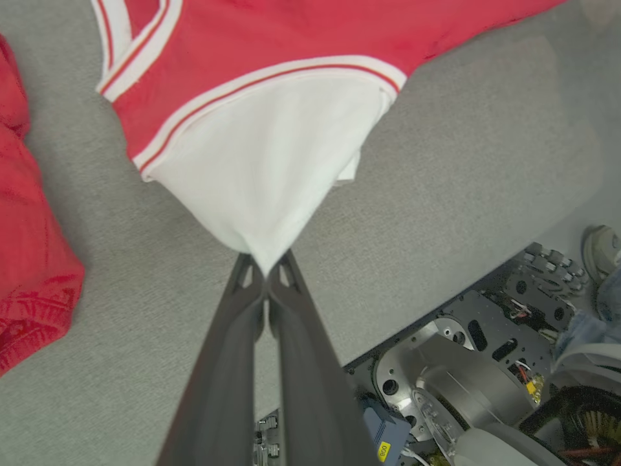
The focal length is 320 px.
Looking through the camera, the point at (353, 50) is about 22 cm away.
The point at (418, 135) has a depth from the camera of 27 cm.
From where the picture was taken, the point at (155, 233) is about 22 cm away.
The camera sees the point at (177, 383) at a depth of 23 cm.
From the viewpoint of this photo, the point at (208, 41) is 20 cm away.
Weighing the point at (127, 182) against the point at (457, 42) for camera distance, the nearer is the point at (127, 182).
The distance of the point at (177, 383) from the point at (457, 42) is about 36 cm.
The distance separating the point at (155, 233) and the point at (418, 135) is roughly 22 cm.
